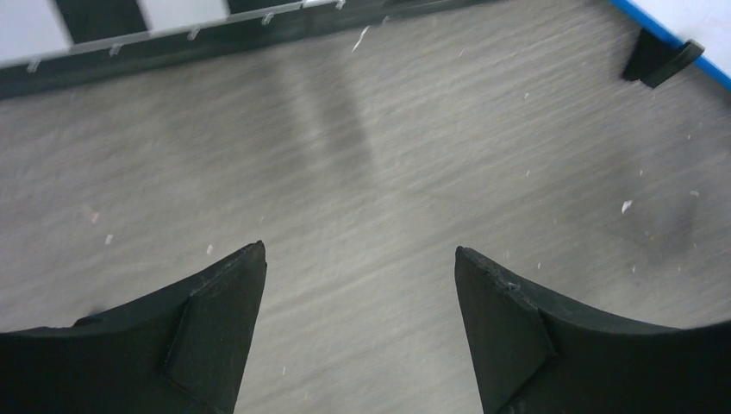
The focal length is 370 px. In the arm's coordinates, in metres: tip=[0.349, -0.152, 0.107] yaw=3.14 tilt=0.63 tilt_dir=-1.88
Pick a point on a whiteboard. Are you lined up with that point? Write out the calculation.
Whiteboard: pixel (678, 21)
Spot straight below the gripper: (329, 199)
Gap right in the picture ≈ 0.202 m
Gap up in the picture ≈ 0.104 m
Picture right, in the arm's axes = (cos(yaw), sin(yaw)) = (cos(3.14), sin(3.14)) = (-1.000, 0.002)
Picture up, in the arm's axes = (-sin(yaw), cos(yaw)) = (-0.002, -1.000)
Move = gap right × picture right + gap up × picture up = 0.202 × (-1.000, 0.002) + 0.104 × (-0.002, -1.000) = (-0.202, -0.104) m
Goal = tip + move = (0.349, -0.152) + (-0.202, -0.104) = (0.147, -0.256) m
Length of the move = √((-0.202)² + (-0.104)²) = 0.227 m
Lined up (within 0.02 m)? 0.227 ≥ 0.02, so no
